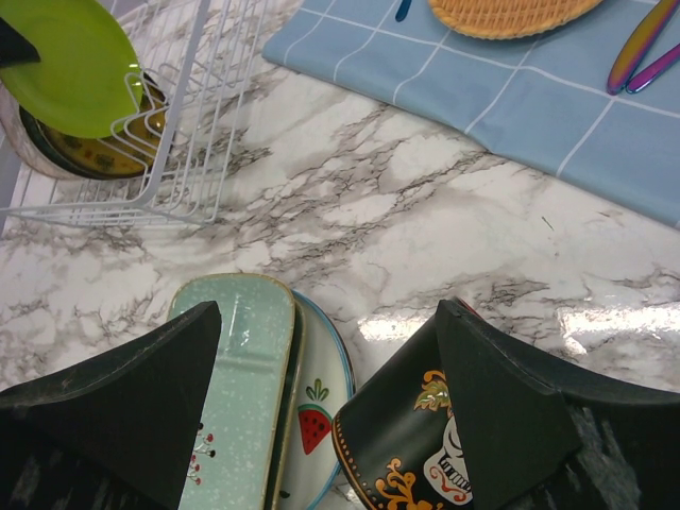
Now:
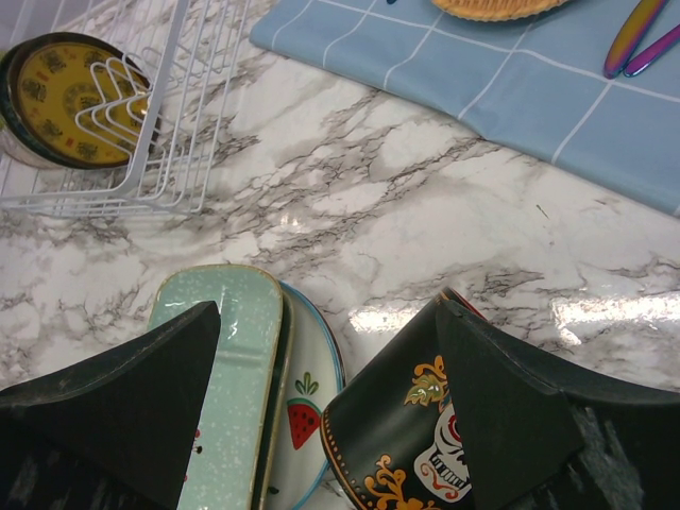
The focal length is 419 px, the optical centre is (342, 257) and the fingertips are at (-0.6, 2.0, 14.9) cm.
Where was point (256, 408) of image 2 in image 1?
[269, 413]
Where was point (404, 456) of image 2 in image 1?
[414, 459]
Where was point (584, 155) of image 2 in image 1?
[588, 169]
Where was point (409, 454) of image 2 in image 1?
[419, 457]
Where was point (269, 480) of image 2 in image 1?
[281, 484]
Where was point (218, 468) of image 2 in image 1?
[231, 471]
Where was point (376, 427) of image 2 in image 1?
[387, 432]
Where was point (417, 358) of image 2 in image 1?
[425, 365]
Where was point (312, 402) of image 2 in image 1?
[323, 408]
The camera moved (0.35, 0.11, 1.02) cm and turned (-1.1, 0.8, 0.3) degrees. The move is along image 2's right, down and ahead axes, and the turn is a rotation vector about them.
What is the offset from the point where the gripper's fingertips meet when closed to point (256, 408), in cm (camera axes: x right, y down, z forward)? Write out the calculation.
In image 1: (269, 413)
Lens distortion: small
Corrected for the turn = (269, 413) rotated by (1.1, -0.8, -0.3) degrees = (264, 405)
Shift in x = 264 − 256 = 8 px, too small to triangulate
Depth by eye ≈ 30.0 cm
Right of the camera = (x − centre x) × depth / focal length = (256 − 342) × 30.0 / 419 = -6.2 cm
Down from the camera = (y − centre y) × depth / focal length = (408 − 257) × 30.0 / 419 = 10.8 cm
From the fingertips = (right, down, depth) − fingertips = (-6.2, 10.8, 30.0) − (-0.6, 2.0, 14.9) = (-5.6, 8.8, 15.1) cm
Is that point where the fingertips would close? no
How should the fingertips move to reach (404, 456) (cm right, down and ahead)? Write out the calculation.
In image 1: (414, 459)
Lens distortion: small
Corrected for the turn = (414, 459) rotated by (1.1, -0.8, -0.3) degrees = (408, 448)
Shift in y = 448 − 456 = -8 px, too small to triangulate
Depth by eye ≈ 20.4 cm
Right of the camera = (x − centre x) × depth / focal length = (404 − 342) × 20.4 / 419 = 3.0 cm
Down from the camera = (y − centre y) × depth / focal length = (456 − 257) × 20.4 / 419 = 9.7 cm
From the fingertips = (right, down, depth) − fingertips = (3.0, 9.7, 20.4) − (-0.6, 2.0, 14.9) = (3.6, 7.7, 5.5) cm
Is that point where the fingertips would close? no
